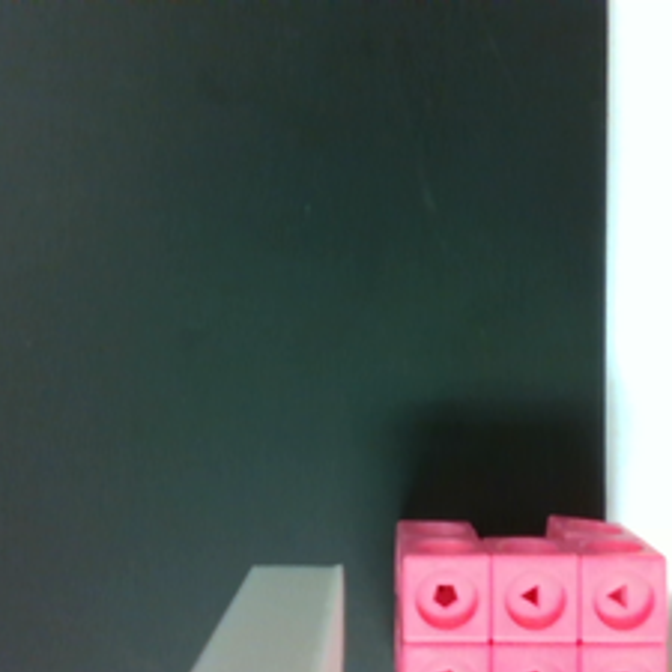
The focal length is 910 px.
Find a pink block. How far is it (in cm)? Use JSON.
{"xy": [533, 568], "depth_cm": 20.5}
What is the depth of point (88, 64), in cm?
23.7
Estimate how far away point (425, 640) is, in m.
0.204
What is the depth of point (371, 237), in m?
0.240
